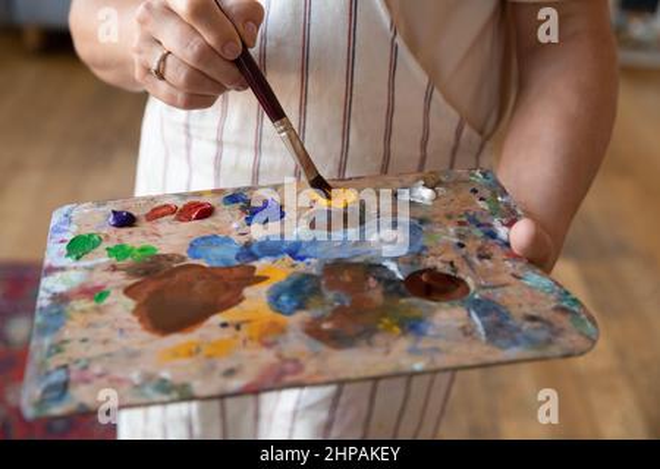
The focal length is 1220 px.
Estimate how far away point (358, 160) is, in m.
0.97
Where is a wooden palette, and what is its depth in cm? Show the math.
Pixel: (286, 298)
Opposite edges: (35, 320), (563, 289)
Apparent size = √((563 - 35)² + (320 - 289)²) = 529 px
True size ≈ 33.6 cm
Distance from the camera = focal length × true size / apparent size = 1220 × 33.6 / 529 = 77.5 cm
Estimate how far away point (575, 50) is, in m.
0.96
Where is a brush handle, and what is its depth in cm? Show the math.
Pixel: (260, 85)
Opposite edges: (241, 53), (279, 119)
Apparent size = √((279 - 241)² + (119 - 53)²) = 76 px
True size ≈ 5.4 cm
Distance from the camera = focal length × true size / apparent size = 1220 × 5.4 / 76 = 86.7 cm
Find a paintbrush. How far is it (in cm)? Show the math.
Pixel: (280, 120)
Opposite edges: (242, 44), (327, 198)
Apparent size = √((327 - 242)² + (198 - 44)²) = 176 px
True size ≈ 12.5 cm
Distance from the camera = focal length × true size / apparent size = 1220 × 12.5 / 176 = 86.6 cm
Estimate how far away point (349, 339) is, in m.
0.75
